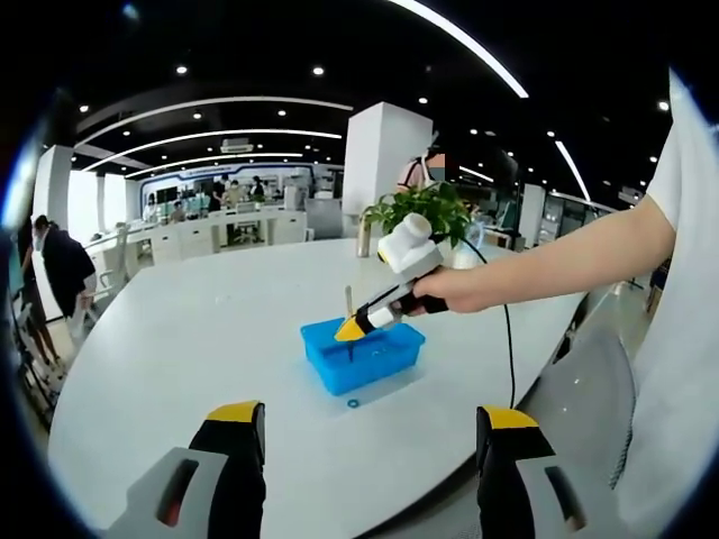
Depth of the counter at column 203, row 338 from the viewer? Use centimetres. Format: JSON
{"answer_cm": 38.3}

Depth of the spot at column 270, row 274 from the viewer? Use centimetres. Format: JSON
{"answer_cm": 73.5}

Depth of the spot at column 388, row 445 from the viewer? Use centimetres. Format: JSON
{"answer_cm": 24.0}

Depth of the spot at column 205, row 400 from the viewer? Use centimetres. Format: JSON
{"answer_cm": 25.4}

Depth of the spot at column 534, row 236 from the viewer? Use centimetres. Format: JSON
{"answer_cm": 517.1}

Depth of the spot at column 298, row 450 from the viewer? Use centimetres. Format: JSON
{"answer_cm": 22.0}

